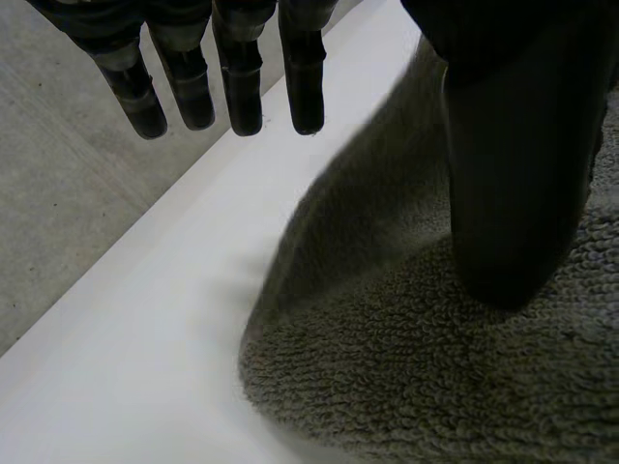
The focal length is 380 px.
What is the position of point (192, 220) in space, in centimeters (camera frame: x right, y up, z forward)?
(-13.4, 1.6, 43.2)

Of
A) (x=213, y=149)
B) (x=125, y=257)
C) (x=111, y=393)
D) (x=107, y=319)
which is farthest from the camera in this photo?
(x=213, y=149)

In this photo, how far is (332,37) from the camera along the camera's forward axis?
75.2cm

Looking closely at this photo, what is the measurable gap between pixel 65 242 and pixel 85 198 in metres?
0.064

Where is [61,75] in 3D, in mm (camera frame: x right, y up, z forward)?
(-327, 210, 494)

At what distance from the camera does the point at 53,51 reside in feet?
1.599

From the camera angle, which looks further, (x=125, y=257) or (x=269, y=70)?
(x=269, y=70)

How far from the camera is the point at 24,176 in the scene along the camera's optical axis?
472mm

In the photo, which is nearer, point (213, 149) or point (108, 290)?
point (108, 290)

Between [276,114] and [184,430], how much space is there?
454 millimetres

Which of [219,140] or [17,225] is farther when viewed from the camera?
[219,140]

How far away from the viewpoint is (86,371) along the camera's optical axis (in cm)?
32.7

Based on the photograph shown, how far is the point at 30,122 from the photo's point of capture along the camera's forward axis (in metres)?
0.474

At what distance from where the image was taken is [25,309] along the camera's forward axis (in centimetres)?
47.6

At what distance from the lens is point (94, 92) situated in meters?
0.518

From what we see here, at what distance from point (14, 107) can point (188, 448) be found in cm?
47.7

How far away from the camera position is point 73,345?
1.225ft

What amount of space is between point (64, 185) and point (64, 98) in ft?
0.376

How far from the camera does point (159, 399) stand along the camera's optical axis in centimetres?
25.8

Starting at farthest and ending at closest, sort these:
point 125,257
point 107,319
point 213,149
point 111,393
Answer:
point 213,149 → point 125,257 → point 107,319 → point 111,393

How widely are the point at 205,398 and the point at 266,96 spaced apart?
1.836 ft

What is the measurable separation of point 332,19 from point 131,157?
522mm

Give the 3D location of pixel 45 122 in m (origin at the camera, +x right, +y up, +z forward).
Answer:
(-0.341, 0.146, 0.485)
